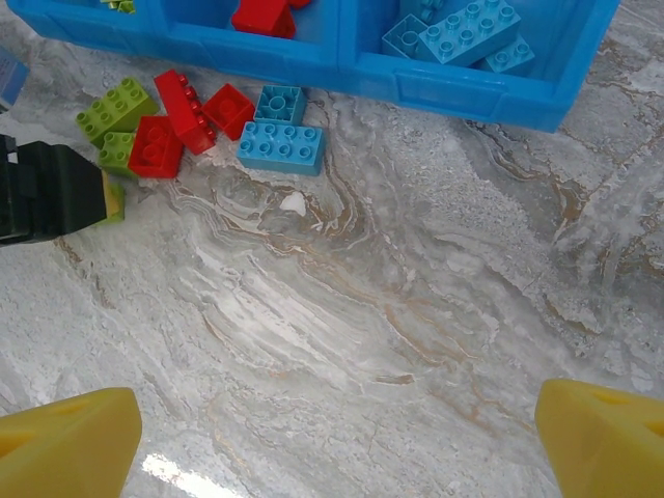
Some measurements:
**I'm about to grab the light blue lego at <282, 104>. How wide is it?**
Probably around 37 millimeters.

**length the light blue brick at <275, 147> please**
around 65 millimeters

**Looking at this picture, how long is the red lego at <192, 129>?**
Best guess, 70 millimeters.

